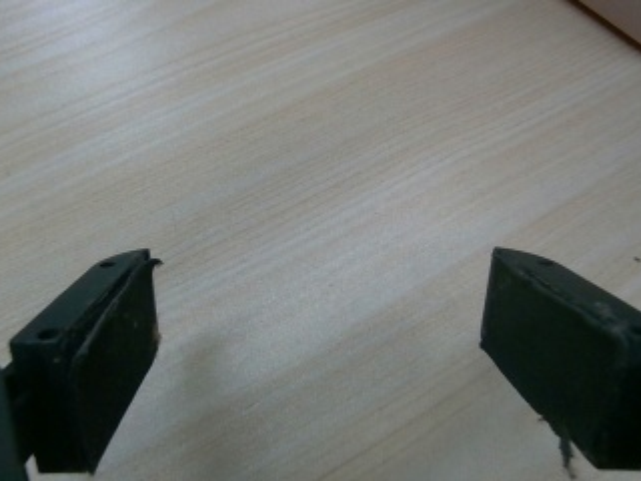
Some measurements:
### Tell me the distance between the camera and pixel (625, 435). (in millimetres) A rough figure will do. Say it as you would aloud.
Sixty-six millimetres

### Distance of pixel (343, 193) relative to pixel (589, 169)? (in millimetres) A rough figure will do. Say it as you would aloud.
Eighty-six millimetres

### does pixel (589, 169) sit further than 300 millimetres away from the lens
True or false?
False

